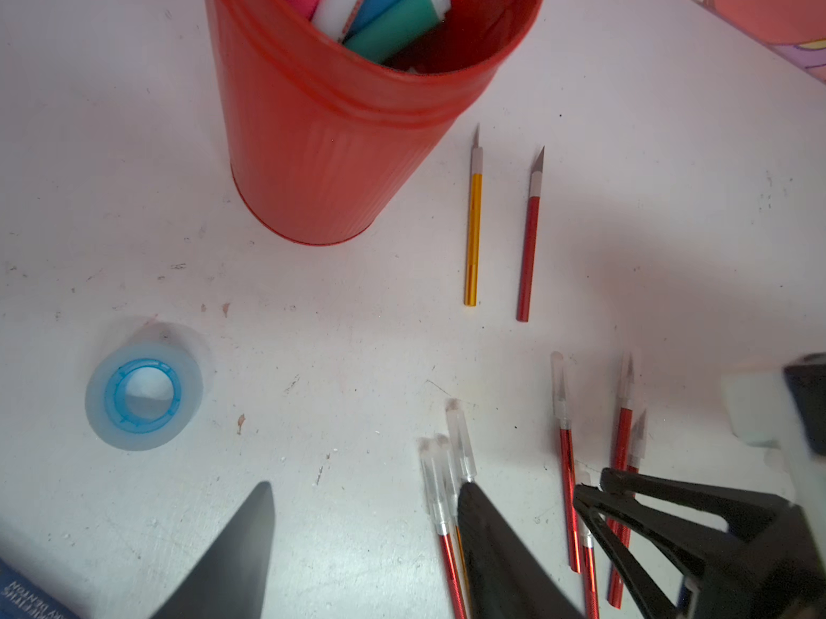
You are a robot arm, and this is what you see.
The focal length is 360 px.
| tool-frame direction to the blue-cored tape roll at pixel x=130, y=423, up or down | down |
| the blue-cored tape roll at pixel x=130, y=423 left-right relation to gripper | left |
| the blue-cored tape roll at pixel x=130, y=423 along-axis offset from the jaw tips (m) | 0.072 |
